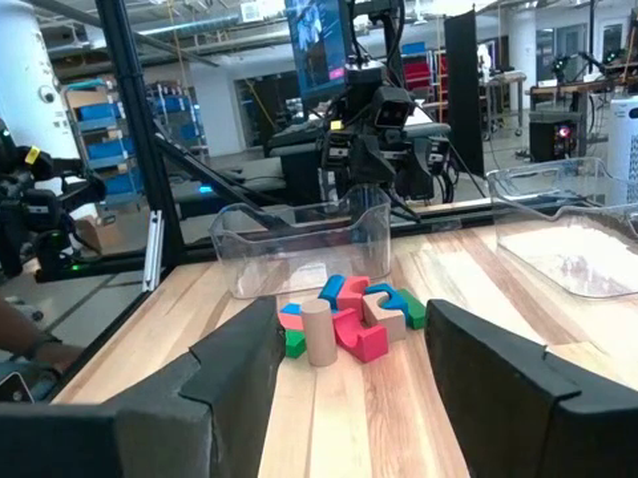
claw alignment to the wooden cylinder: 0.8 cm left, 15.1 cm down
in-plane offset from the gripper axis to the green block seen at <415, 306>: 9.9 cm right, 17.5 cm down
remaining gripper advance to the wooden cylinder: 25.4 cm
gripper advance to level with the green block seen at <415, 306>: 31.9 cm
